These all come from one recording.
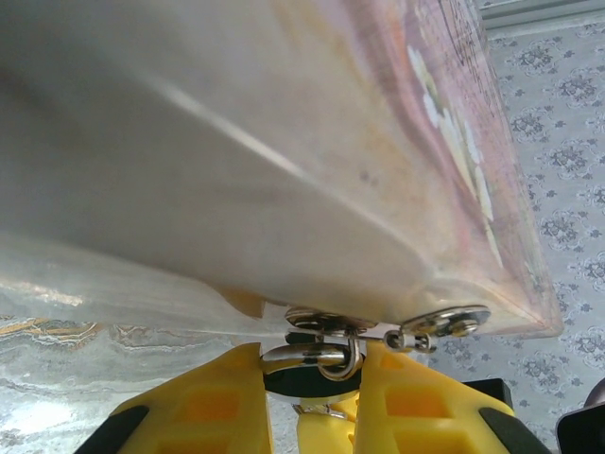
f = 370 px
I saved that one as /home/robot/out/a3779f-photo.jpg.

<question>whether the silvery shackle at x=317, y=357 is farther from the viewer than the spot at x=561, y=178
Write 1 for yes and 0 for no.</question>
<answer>0</answer>
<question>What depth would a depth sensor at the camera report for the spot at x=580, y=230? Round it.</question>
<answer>58 cm</answer>
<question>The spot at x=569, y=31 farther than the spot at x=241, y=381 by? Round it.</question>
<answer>54 cm</answer>
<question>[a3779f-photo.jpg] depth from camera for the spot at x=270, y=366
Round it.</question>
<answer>8 cm</answer>
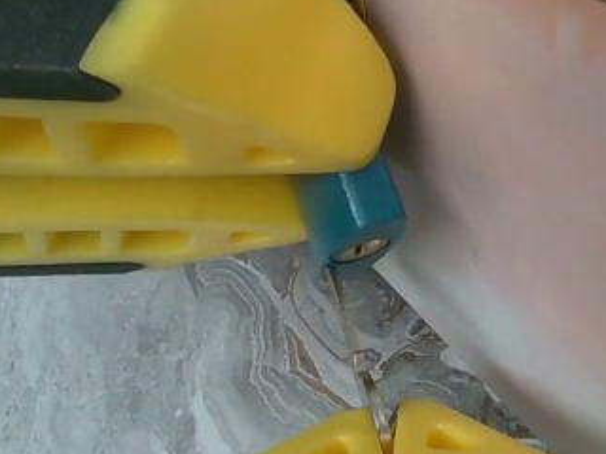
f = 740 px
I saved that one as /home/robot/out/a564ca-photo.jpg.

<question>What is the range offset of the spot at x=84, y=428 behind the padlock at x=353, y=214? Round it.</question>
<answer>14 cm</answer>
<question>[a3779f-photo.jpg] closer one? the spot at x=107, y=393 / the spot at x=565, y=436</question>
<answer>the spot at x=565, y=436</answer>
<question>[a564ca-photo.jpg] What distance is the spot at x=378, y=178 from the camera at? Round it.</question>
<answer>10 cm</answer>
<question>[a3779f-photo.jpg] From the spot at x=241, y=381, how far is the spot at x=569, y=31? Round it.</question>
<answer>78 cm</answer>
